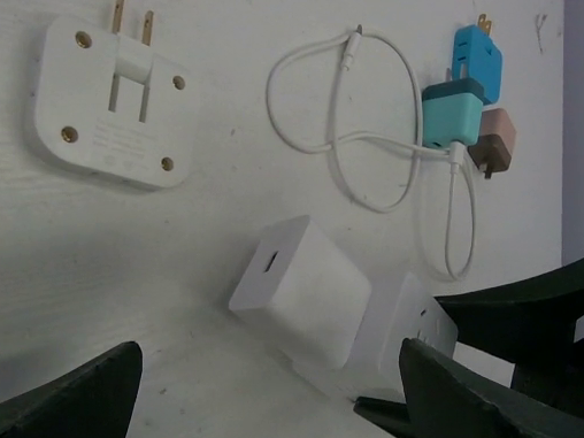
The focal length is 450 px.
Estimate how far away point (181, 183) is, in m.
0.21
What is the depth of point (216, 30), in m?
0.22
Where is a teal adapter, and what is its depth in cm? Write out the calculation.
Position in the image: (451, 102)
Edge pixels: (452, 81), (454, 141)
Size in pixels = √((454 − 452)² + (141 − 81)²) = 60 px
True size ≈ 4.5 cm
Depth = focal length × true size ÷ size in pixels = 450 × 4.5 ÷ 60 = 33.8 cm
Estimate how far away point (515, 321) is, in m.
0.23
